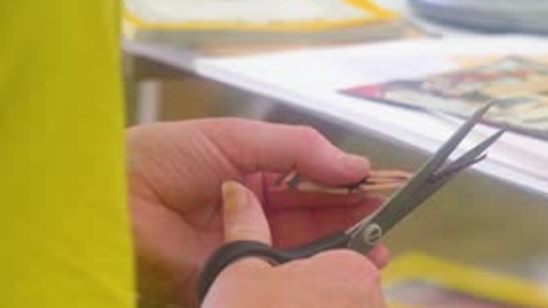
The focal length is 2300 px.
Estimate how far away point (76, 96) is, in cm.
92.2
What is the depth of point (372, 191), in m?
1.232
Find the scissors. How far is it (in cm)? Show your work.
Position in the image: (372, 221)
Edge pixels: (197, 293), (499, 134)
Size in the image = sqrt((499 - 197)^2 + (293 - 134)^2) = 341 px
True size: about 16.8 cm
Depth = focal length * true size / size in the image = 2300 * 16.8 / 341 = 113.3 cm
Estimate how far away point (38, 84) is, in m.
0.912
